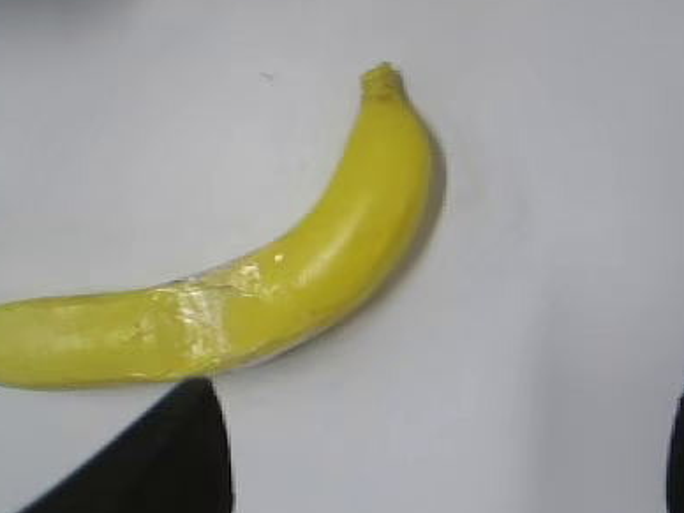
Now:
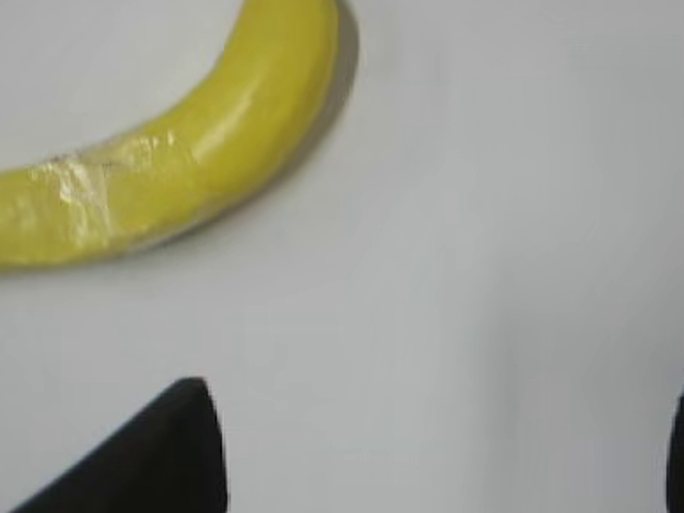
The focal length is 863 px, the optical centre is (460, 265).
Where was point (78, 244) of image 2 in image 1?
[192, 361]
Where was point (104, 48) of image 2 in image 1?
[220, 180]
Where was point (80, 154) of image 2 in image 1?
[198, 278]
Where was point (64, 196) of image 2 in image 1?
[182, 317]
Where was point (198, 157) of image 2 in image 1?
[302, 282]
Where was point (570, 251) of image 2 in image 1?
[644, 370]
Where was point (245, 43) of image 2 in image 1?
[348, 180]
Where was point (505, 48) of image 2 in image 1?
[582, 180]
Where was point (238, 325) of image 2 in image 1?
[329, 434]
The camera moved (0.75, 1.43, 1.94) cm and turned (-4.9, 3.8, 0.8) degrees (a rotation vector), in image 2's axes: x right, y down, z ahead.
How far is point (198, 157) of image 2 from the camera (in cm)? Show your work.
Same point in image 1: (302, 282)
Lens distortion: small
Corrected for the turn = (302, 282) rotated by (4.9, -3.8, -0.8) degrees = (241, 210)
Disparity in y = 210 - 157 = 53 px
Pixels from centre = 210 - 265 = -55 px
Depth = (focal length · move down - pixels from centre · move ahead) / disparity = (863 · 1.43 - (-55) · 1.94) / 53 = (1234.09 - (-106.7)) / 53 = 1340.79 / 53 = 25.3 cm
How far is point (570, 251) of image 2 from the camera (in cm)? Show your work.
Same point in image 1: (644, 370)
Lens distortion: small
Corrected for the turn = (644, 370) rotated by (4.9, -3.8, -0.8) degrees = (585, 293)
Disparity in y = 293 - 251 = 42 px
Pixels from centre = 293 - 265 = 28 px
Depth = (focal length · move down - pixels from centre · move ahead) / disparity = (863 · 1.43 - 28 · 1.94) / 42 = (1234.09 - 54.32) / 42 = 1179.77 / 42 = 28.1 cm
